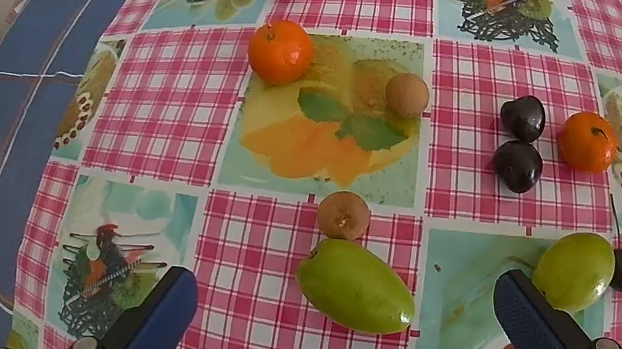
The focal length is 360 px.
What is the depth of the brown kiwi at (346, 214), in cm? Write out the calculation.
Real size ≈ 2.5 cm
Opposite edges: (317, 211), (370, 218)
Apparent size = √((370 − 317)² + (218 − 211)²) = 53 px
Depth = focal length × real size / apparent size = 360 × 2.5 / 53 = 17.0 cm
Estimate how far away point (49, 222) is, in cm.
19.7
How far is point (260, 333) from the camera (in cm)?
16.4
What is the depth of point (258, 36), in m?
0.196
